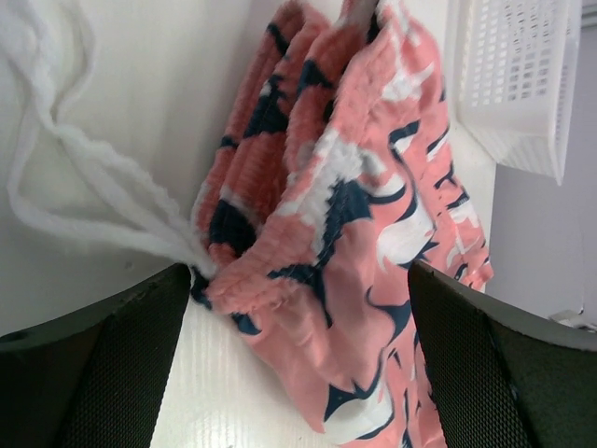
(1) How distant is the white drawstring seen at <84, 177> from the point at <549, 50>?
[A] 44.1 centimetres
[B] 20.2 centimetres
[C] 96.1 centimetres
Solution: A
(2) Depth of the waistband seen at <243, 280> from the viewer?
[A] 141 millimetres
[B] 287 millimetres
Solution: A
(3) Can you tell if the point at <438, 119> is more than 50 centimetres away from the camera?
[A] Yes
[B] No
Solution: B
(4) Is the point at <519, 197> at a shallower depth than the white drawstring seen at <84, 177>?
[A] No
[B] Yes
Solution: A
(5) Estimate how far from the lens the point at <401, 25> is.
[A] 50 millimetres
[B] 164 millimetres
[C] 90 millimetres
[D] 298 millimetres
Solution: B
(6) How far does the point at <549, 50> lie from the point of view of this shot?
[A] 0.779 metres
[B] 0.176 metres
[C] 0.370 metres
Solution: C
